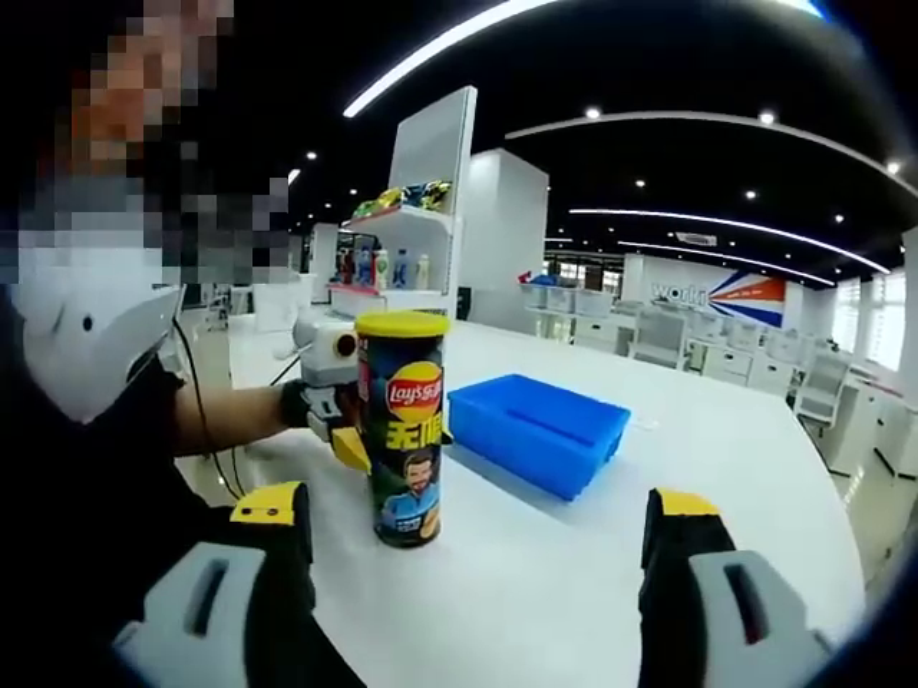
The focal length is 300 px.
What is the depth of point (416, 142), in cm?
153.2
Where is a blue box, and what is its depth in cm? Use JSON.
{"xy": [555, 426], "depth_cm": 48.7}
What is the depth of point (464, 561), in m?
0.227
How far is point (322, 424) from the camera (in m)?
0.226
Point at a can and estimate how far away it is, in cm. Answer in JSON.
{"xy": [399, 350], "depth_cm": 18.6}
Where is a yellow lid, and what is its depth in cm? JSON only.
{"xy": [390, 323], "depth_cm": 18.9}
